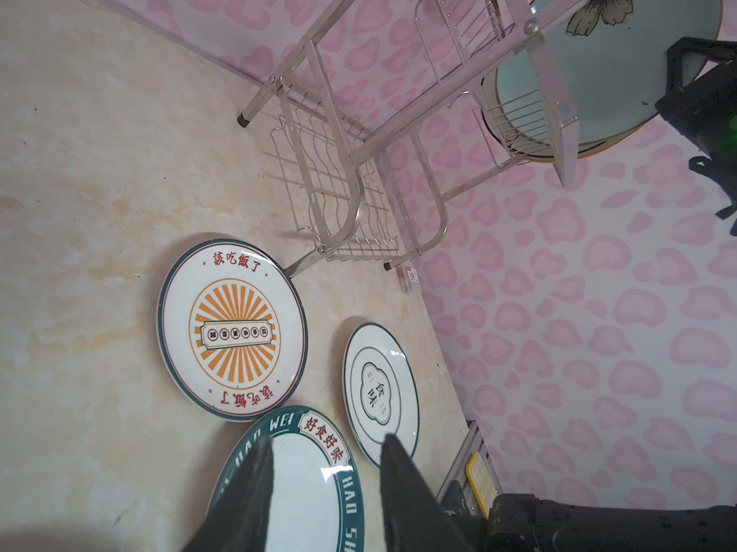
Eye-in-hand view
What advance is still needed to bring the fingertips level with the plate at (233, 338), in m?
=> 0.203 metres
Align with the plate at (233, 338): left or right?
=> Left
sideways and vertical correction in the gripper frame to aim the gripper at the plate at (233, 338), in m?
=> Left: 0.093 metres, then down: 0.112 metres
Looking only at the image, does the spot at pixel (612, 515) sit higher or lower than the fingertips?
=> Lower
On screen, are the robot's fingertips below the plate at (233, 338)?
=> Yes
